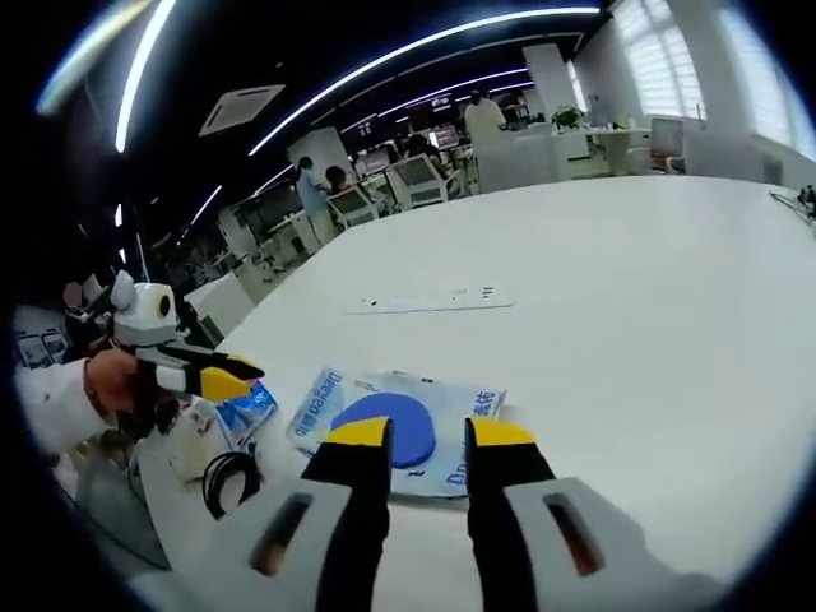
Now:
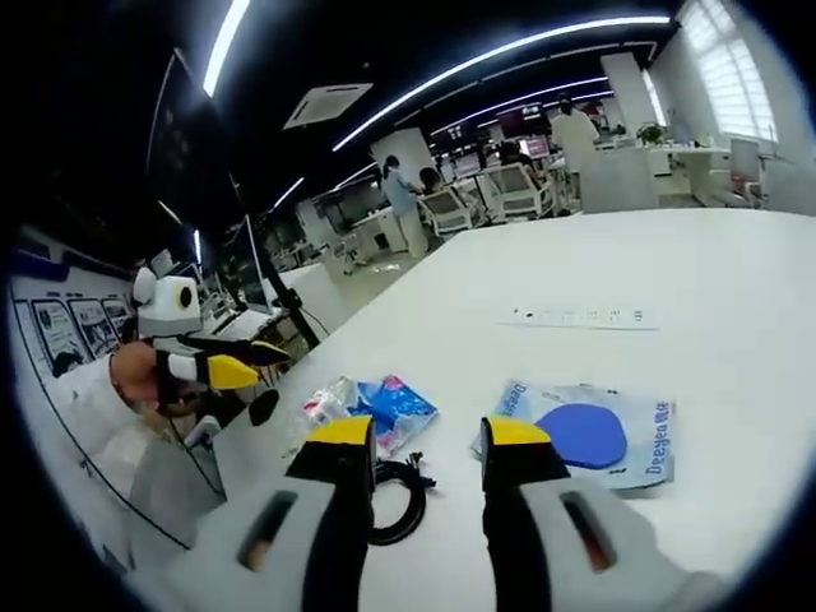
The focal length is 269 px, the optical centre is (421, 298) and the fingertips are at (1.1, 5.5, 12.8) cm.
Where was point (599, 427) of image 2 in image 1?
[406, 422]
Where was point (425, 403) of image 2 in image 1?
[268, 397]
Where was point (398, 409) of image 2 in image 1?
[249, 405]
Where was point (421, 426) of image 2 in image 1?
[261, 419]
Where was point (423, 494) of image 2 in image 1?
[258, 483]
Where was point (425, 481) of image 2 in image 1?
[258, 471]
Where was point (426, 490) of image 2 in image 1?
[260, 480]
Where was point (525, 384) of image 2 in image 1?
[340, 372]
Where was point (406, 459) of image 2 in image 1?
[245, 449]
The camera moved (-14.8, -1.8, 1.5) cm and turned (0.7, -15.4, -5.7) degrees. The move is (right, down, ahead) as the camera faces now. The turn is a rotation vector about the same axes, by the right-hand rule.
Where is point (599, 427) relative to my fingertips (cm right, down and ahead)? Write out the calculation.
In image 1: (406, 422)
Lens distortion: too large to triangulate
Estimated depth ~ 20.5 cm
Right of the camera ~ 18.1 cm
Down from the camera ~ 13.2 cm
From the fingertips = (right, down, depth) - fingertips = (18.1, 13.2, 20.5) - (1.1, 5.5, 12.8) = (17.0, 7.7, 7.7) cm
Between the fingers? no
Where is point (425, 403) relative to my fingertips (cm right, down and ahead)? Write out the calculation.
In image 1: (268, 397)
Lens distortion: too large to triangulate
Estimated depth ~ 36.2 cm
Right of the camera ~ 0.5 cm
Down from the camera ~ 15.0 cm
From the fingertips = (right, down, depth) - fingertips = (0.5, 15.0, 36.2) - (1.1, 5.5, 12.8) = (-0.6, 9.5, 23.4) cm
Between the fingers? no
